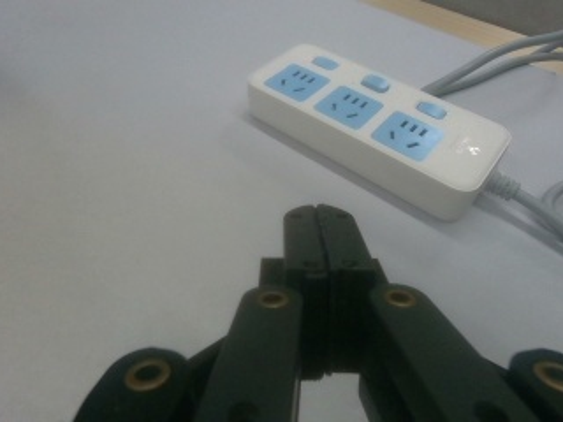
Pulling the small light-blue button @ column 375, row 83 to centre it in the picture: is the trailing edge its left or right side?
[A] left [B] right
Answer:
B
Is the power strip neither right of the centre nor in the exact middle of the photo?
[A] yes [B] no
Answer:
B
